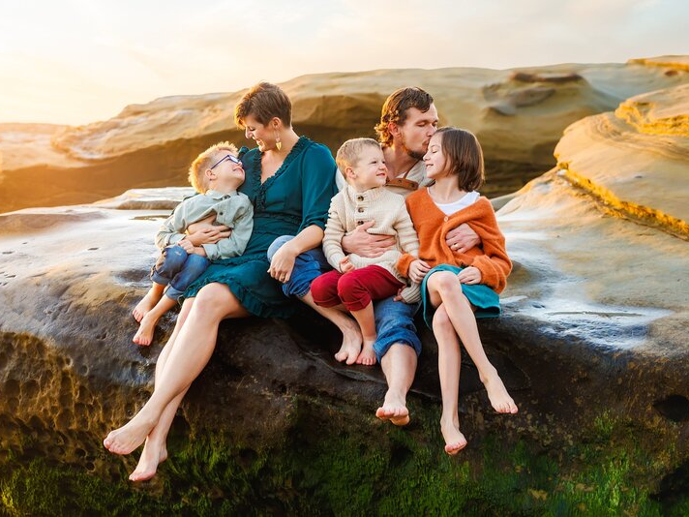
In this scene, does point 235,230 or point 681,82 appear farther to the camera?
point 681,82

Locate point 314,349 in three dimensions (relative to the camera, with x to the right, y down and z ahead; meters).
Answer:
(-0.13, 0.38, 3.09)

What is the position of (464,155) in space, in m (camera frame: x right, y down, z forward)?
(0.48, -0.42, 2.97)

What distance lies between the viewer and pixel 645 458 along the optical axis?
281 cm

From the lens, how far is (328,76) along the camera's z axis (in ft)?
46.2

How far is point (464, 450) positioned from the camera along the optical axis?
2.88m

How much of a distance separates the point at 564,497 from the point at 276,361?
1.24 metres

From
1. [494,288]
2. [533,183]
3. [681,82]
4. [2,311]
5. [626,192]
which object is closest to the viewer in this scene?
[494,288]

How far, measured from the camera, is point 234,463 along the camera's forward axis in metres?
3.06

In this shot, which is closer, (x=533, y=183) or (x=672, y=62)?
(x=533, y=183)

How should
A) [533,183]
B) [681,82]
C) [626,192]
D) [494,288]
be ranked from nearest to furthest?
1. [494,288]
2. [626,192]
3. [533,183]
4. [681,82]

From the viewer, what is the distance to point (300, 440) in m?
3.02

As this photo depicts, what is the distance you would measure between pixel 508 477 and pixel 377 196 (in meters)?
1.25

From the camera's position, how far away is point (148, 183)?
15.6m

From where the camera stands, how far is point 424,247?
3015mm

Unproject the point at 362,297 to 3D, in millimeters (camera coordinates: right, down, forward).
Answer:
(69, 152, 2826)

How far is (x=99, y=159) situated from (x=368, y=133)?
5.86 m

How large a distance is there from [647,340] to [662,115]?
145 inches

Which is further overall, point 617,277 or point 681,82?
point 681,82

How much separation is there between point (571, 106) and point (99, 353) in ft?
35.9

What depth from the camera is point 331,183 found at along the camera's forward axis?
3267 mm

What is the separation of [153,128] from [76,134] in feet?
7.73

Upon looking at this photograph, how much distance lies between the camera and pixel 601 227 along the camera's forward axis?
476 cm
